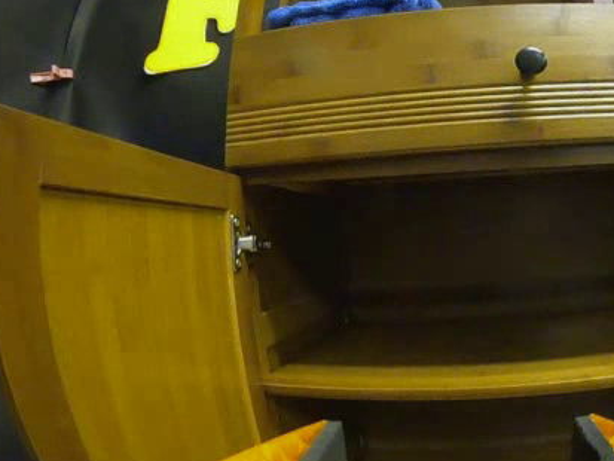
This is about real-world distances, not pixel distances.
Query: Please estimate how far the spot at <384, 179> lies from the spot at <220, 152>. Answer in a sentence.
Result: The distance is about 22.2 inches.
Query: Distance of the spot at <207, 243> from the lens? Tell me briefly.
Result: Roughly 15.3 inches.
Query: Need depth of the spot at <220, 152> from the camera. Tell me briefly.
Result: Depth: 36.5 inches.
